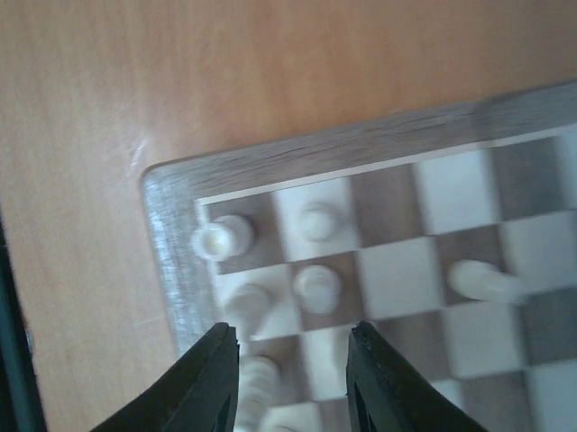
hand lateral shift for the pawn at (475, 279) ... Right 7.2 cm.
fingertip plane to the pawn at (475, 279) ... 4.4 cm.
